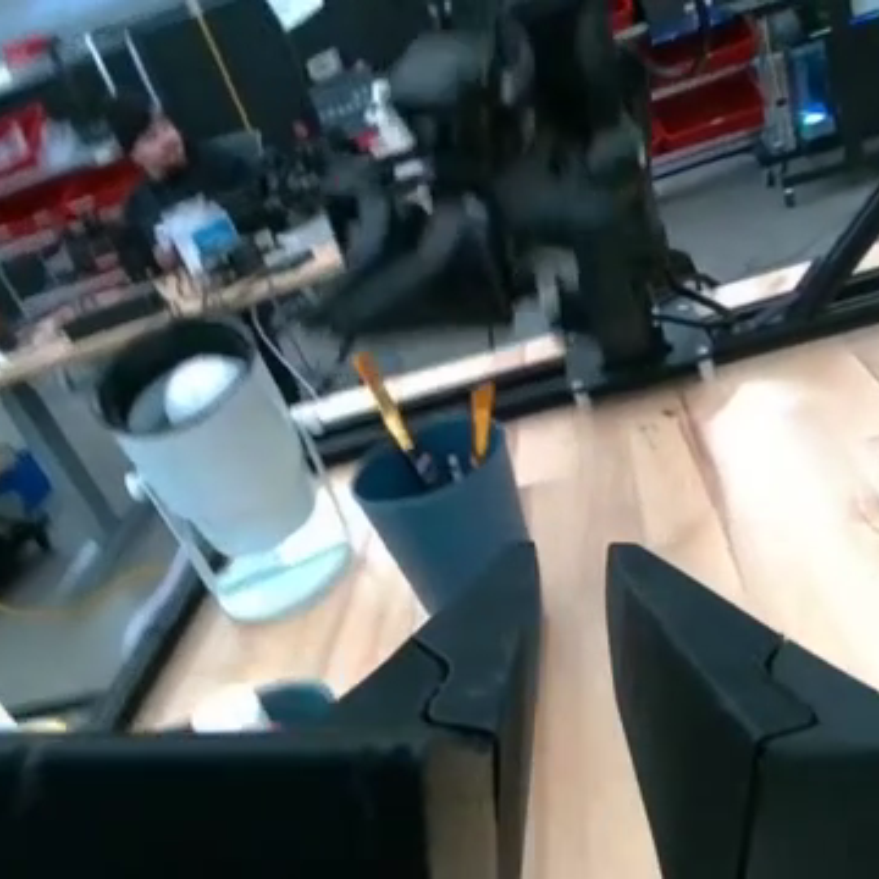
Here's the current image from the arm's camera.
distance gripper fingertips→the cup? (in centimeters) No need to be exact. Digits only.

29

